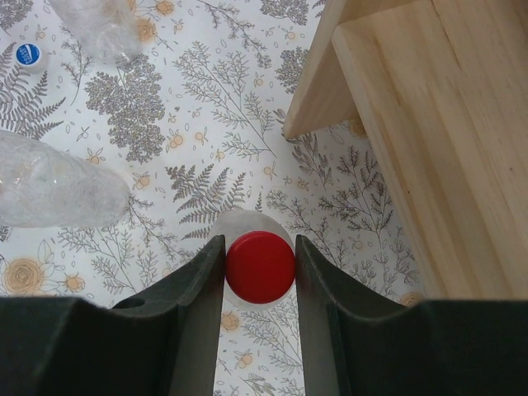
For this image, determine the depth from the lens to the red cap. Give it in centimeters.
14.3
